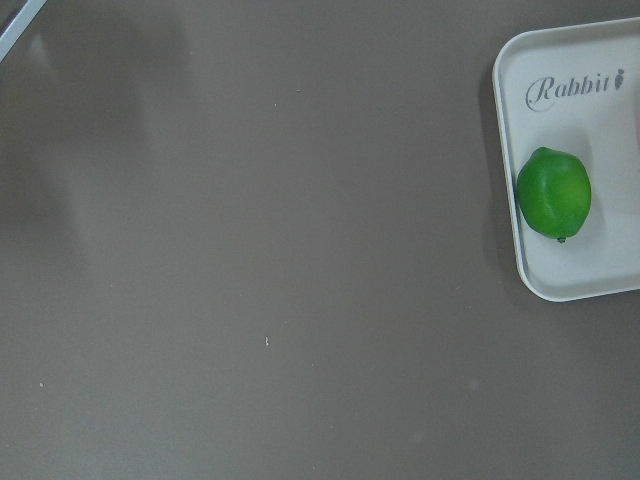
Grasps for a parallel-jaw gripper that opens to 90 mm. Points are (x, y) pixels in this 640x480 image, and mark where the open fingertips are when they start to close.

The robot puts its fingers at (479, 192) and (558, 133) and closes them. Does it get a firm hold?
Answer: No

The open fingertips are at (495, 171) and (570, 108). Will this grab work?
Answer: No

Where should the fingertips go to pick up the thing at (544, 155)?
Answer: [[539, 141], [554, 249]]

